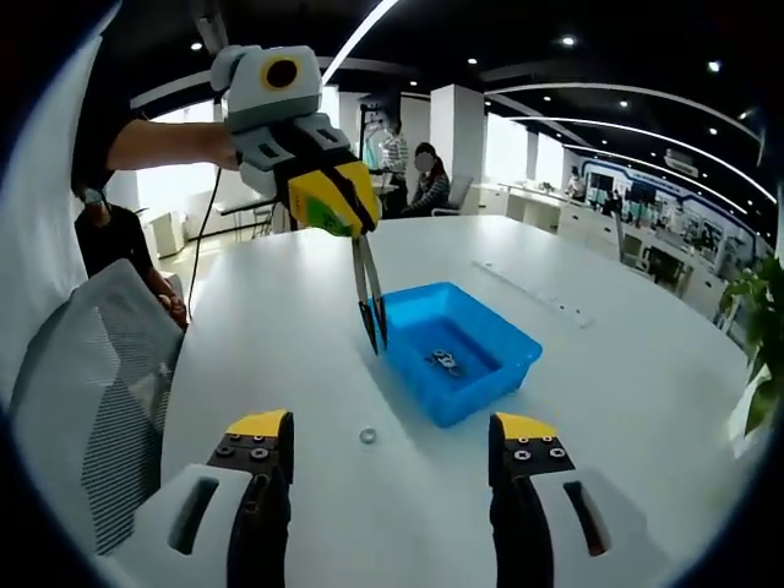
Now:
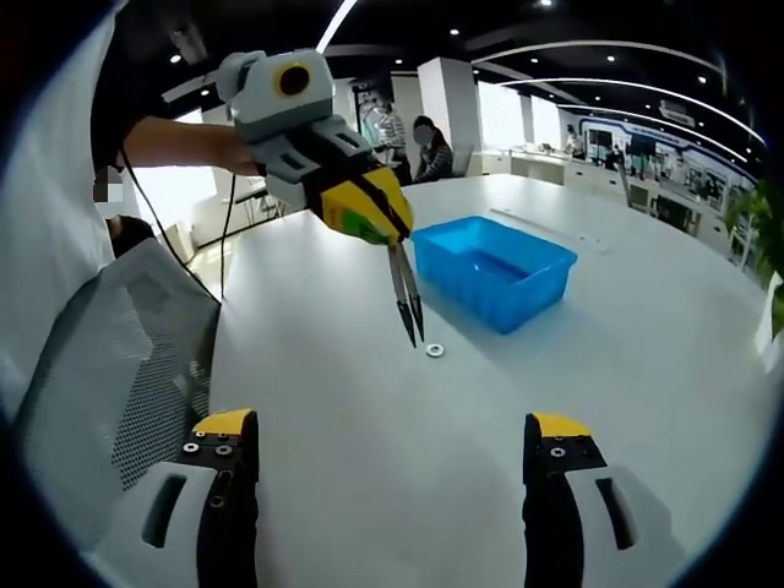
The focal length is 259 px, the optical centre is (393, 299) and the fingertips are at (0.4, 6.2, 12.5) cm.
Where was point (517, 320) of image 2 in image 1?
[461, 414]
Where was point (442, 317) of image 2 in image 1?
[383, 396]
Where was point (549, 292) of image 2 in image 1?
[503, 386]
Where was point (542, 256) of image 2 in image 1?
[505, 343]
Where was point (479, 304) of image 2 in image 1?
[423, 392]
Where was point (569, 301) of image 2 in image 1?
[526, 391]
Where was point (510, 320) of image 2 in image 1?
[450, 418]
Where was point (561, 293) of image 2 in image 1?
[518, 385]
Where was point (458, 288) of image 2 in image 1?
[407, 368]
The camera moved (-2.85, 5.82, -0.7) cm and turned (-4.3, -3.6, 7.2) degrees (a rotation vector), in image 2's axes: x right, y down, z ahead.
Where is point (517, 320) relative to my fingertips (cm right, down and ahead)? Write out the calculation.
In image 1: (461, 414)
Lens distortion: too large to triangulate
Depth by eye ≈ 21.1 cm
Right of the camera ≈ 11.0 cm
Down from the camera ≈ 1.8 cm
Offset = (right, down, depth) - fingertips = (11.0, 1.8, 21.1) - (0.4, 6.2, 12.5) = (10.6, -4.4, 8.6) cm
Between the fingers? no
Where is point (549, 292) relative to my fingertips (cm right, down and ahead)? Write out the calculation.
In image 1: (503, 386)
Lens distortion: too large to triangulate
Depth by eye ≈ 21.9 cm
Right of the camera ≈ 15.1 cm
Down from the camera ≈ -0.7 cm
Offset = (right, down, depth) - fingertips = (15.1, -0.7, 21.9) - (0.4, 6.2, 12.5) = (14.7, -6.9, 9.4) cm
Between the fingers? no
